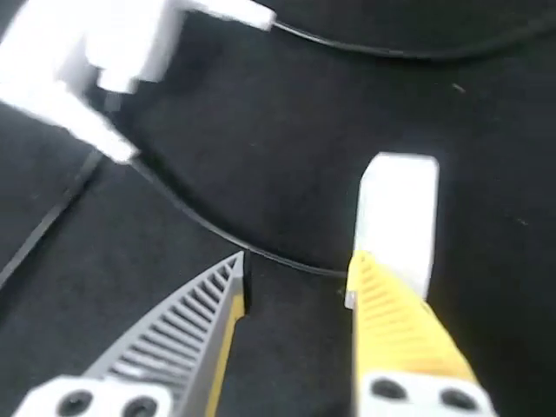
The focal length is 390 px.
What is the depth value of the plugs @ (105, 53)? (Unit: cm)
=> 15.0 cm.
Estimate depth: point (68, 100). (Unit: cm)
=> 15.4 cm.
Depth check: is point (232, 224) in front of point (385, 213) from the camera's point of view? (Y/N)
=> N.
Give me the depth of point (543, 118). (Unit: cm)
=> 15.1 cm.
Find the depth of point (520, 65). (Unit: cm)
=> 15.4 cm.
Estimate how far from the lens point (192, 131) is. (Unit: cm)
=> 16.5 cm.
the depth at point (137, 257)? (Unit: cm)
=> 16.2 cm.
